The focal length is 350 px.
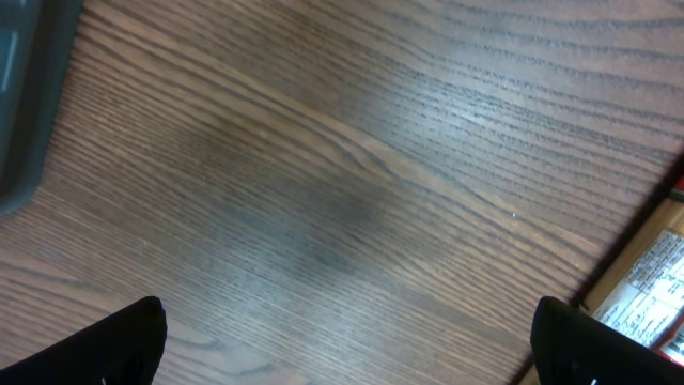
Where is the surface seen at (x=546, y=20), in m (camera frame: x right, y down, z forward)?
(0.105, -0.089, 0.177)

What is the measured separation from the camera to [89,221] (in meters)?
0.212

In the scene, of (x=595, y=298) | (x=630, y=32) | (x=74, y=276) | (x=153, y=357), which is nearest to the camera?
(x=153, y=357)

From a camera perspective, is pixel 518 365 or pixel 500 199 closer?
pixel 500 199

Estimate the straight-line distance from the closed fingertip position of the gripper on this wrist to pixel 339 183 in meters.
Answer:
0.112

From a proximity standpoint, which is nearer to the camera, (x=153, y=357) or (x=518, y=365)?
(x=153, y=357)

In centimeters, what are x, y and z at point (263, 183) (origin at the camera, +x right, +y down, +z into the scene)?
(-4.6, -0.6, 20.2)

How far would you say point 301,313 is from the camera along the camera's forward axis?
0.222 m

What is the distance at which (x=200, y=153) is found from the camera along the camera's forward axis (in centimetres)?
19.9

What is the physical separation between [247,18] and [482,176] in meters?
0.154

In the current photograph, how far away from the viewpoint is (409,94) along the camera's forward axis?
0.188m

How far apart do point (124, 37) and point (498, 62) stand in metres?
0.201

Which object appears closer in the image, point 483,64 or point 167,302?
point 483,64

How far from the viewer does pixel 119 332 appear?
0.076m

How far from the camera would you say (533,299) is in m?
0.213

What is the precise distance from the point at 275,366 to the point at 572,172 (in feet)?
0.723

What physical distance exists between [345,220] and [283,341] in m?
0.093

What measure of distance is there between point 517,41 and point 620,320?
0.158 metres

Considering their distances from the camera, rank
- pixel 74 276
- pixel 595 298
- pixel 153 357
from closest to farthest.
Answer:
pixel 153 357
pixel 595 298
pixel 74 276

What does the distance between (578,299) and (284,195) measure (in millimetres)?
191

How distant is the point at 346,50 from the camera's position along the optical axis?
184 mm

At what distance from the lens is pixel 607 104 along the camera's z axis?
7.32 inches

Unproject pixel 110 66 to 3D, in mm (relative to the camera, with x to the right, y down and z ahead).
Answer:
(-128, -70, 189)

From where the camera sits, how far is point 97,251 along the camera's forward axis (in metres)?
0.216

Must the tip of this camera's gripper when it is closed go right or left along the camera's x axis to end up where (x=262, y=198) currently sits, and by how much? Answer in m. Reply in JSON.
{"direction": "left", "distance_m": 0.047}

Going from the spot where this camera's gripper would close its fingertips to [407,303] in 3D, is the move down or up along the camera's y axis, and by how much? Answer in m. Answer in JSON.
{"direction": "down", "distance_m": 0.035}

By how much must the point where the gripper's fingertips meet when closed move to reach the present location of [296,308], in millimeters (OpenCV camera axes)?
(-29, 39, 125)
